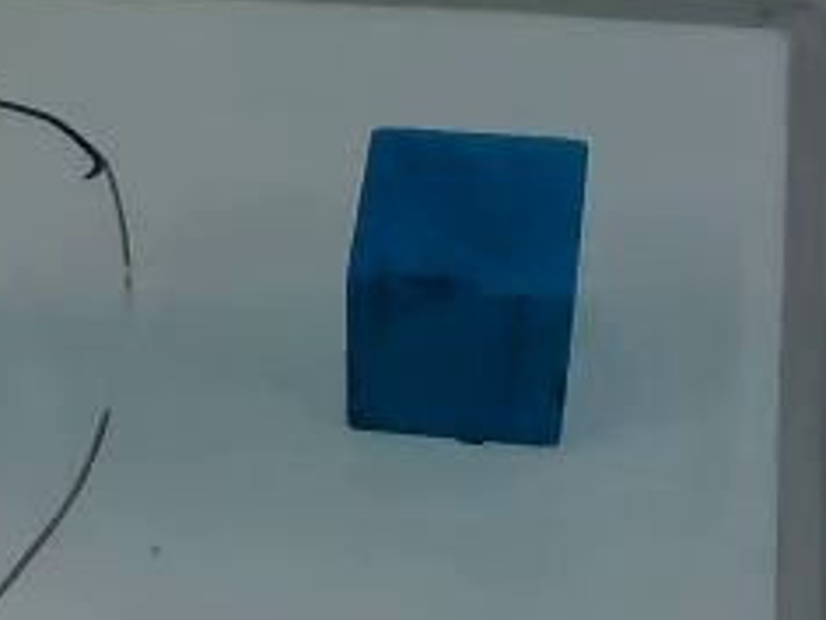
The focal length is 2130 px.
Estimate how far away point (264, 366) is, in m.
0.498
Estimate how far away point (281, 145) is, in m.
0.548
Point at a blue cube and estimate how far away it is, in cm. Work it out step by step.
Position in the image: (463, 285)
Edges: (447, 441), (475, 134)
Apparent span = √((475 - 447)² + (441 - 134)²) = 308 px
Physical span ≈ 6.9 cm
Distance = focal length × physical span / apparent span = 2130 × 6.9 / 308 = 47.7 cm
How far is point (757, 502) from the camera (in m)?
0.463
